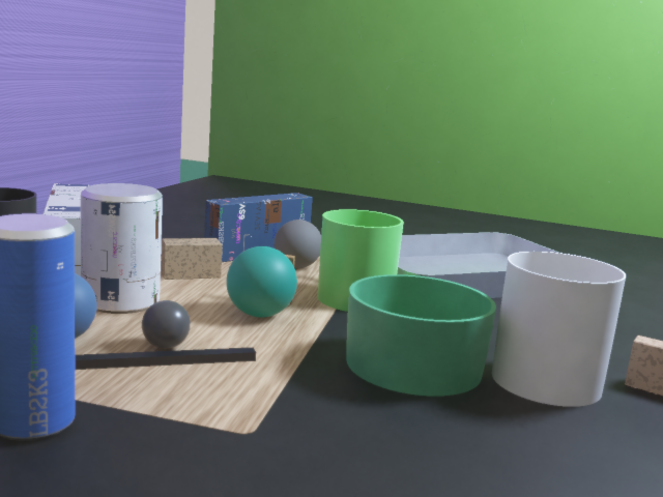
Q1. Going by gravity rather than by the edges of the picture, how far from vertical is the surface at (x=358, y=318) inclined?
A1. 2 degrees.

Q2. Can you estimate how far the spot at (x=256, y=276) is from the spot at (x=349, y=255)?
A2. 4.2 in.

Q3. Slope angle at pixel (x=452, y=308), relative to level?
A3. 88 degrees.

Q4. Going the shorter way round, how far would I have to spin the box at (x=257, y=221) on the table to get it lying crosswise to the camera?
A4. 42 degrees.

